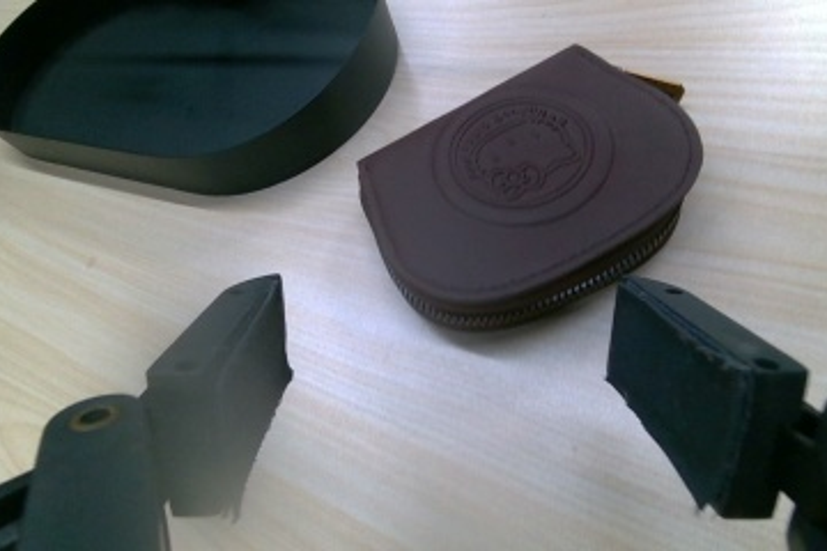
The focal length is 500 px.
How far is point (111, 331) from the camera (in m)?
0.22
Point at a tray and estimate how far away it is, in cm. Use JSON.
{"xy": [196, 97], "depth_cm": 28.6}
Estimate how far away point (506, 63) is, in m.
0.23
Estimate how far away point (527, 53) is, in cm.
22.9
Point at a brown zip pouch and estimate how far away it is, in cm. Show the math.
Pixel: (520, 198)
Edges: (391, 270), (685, 115)
Apparent size = sqrt((685 - 391)**2 + (270 - 115)**2) = 332 px
True size ~ 10.6 cm
Depth = focal length * true size / apparent size = 500 * 10.6 / 332 = 16.0 cm
